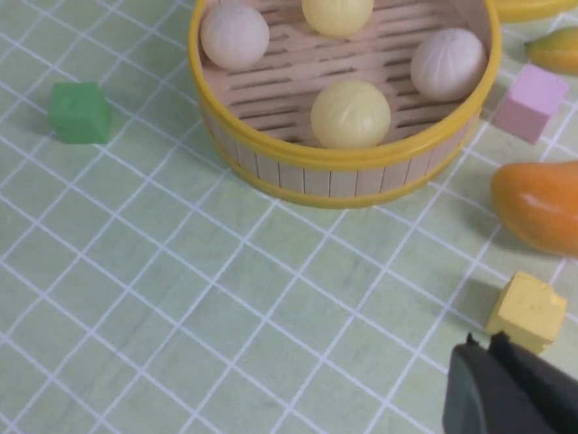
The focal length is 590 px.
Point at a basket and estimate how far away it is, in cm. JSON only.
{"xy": [344, 156], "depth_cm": 38.6}
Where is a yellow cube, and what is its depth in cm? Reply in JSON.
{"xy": [526, 311], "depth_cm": 36.1}
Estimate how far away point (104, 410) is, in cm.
40.0
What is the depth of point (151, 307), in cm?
42.9
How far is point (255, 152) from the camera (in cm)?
40.9
